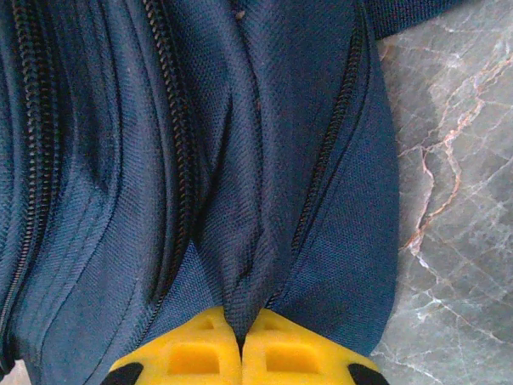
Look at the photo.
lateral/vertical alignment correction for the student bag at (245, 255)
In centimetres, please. left: 0.0, then up: 2.7
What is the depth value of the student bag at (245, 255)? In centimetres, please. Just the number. 7.8
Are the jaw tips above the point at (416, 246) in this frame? no
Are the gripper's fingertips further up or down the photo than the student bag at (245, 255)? down
